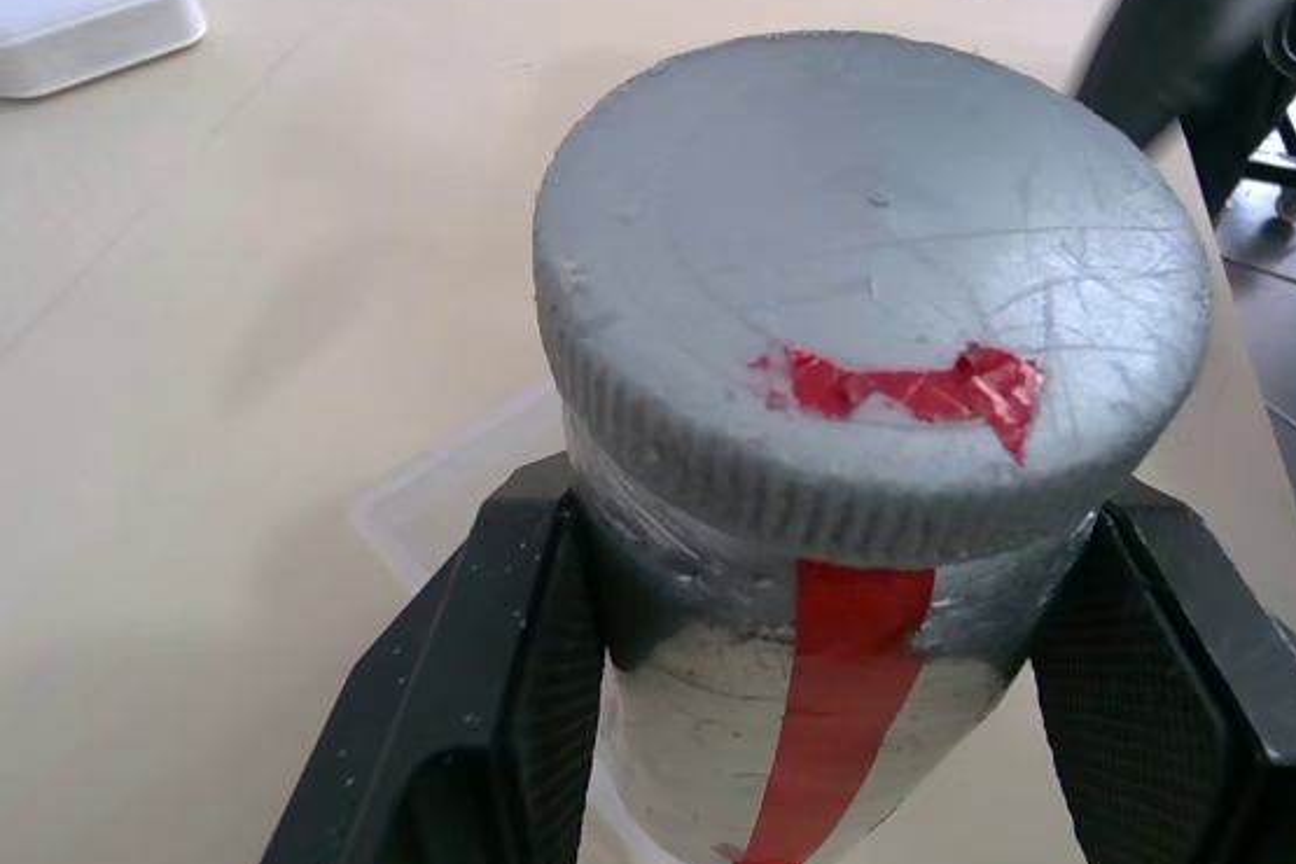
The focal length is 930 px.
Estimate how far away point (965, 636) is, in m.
0.070
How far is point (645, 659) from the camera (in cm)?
8.1
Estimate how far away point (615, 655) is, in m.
0.088
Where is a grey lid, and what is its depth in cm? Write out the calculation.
Pixel: (865, 201)
Edges: (538, 298), (1210, 298)
Apparent size = 1210 - 538 = 672 px
Physical size ≈ 4.7 cm
Depth = focal length · physical size / apparent size = 930 · 4.7 / 672 = 6.5 cm
